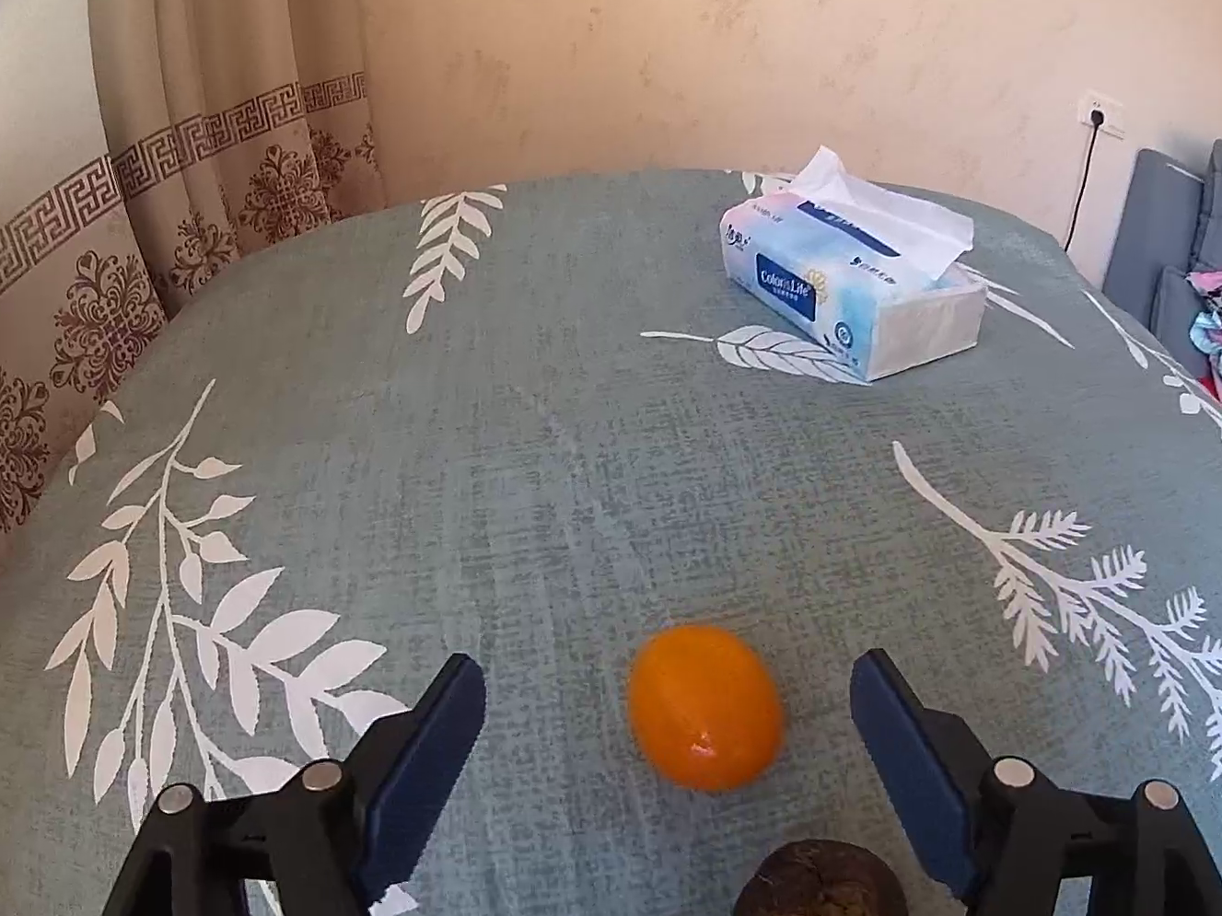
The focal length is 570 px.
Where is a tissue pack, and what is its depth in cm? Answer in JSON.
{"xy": [808, 259], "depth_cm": 24.9}
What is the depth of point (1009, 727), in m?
0.143
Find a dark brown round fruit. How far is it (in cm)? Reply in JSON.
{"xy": [823, 911], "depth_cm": 9.7}
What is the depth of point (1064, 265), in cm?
36.7
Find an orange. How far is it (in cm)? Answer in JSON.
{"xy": [706, 715], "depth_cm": 12.4}
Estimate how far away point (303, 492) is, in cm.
20.2
